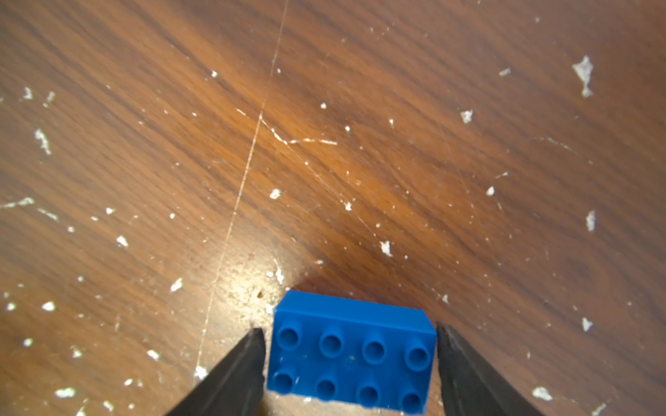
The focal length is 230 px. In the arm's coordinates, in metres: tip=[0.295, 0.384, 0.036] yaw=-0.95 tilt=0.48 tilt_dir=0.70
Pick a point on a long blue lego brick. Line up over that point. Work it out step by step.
Long blue lego brick: at (352, 351)
Spot straight below the gripper: (345, 343)
Error right in the image ≈ 0.003 m
Error up in the image ≈ 0.000 m
Image right, in the arm's axes = (cos(yaw), sin(yaw)) = (cos(-0.95), sin(-0.95)) = (0.582, -0.813)
Image up, in the arm's axes = (-sin(yaw), cos(yaw)) = (0.813, 0.582)
Move = error right · image right + error up · image up = 0.003 · (0.582, -0.813) + 0.000 · (0.813, 0.582) = (0.002, -0.002) m
Goal = tip + move = (0.295, 0.384) + (0.002, -0.002) = (0.297, 0.382) m
Distance to move = √(0.002² + (-0.002)²) = 0.003 m
Lined up before the move (within 0.02 m)? 0.003 < 0.02, so yes
